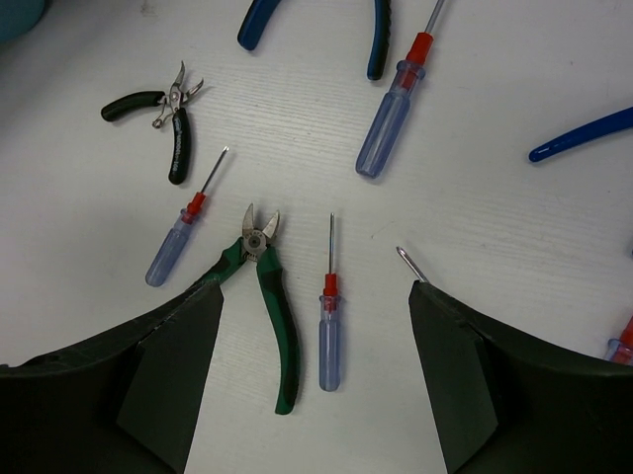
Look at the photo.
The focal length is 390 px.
Question: If this image were projected onto a see-through screen, is the black-handled pliers at (136, 101) on the left or right for viewers on the projector's side?
Answer: left

Question: Sweeping a ruler's edge top-to-bottom across the picture, which object does it meet first, the blue-handled pliers at (249, 39) or the blue-handled screwdriver at (174, 242)?
Answer: the blue-handled pliers

Question: In a frame centered on the blue-handled pliers at (249, 39) with image x pointing right, is the x coordinate of the black-handled pliers at (136, 101) negative or positive?
Answer: negative

Question: Does a rightward nudge carry the blue-handled screwdriver at (174, 242) toward the centre or away from the centre of the image?
Answer: toward the centre

Question: To close the sideways distance to the blue-handled screwdriver at (174, 242), should the arm shift left or right as seen by the wrist camera?
Answer: left

Question: Which way, left or right, should the view swing so the shot moves off the blue handle at (620, 120) and onto the blue-handled pliers at (249, 39)?
Answer: left

